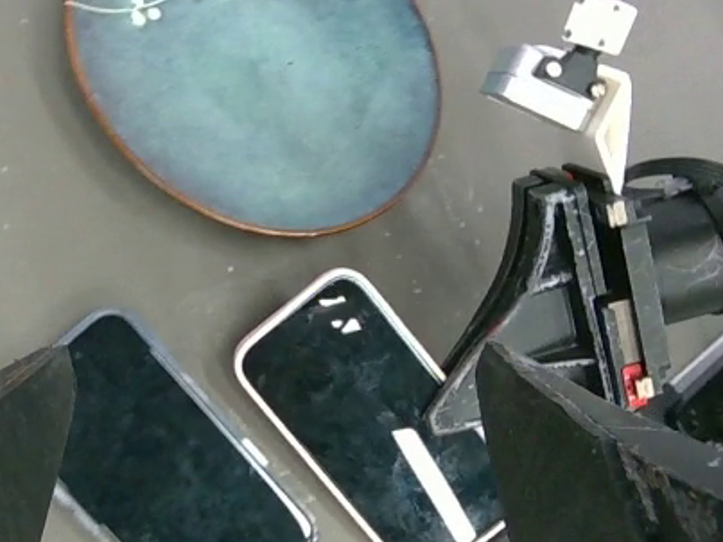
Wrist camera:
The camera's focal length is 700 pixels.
### How far from the tips of my gripper is the phone near (x=332, y=367)? Reply in plain English.
Distance is 20.4 centimetres.

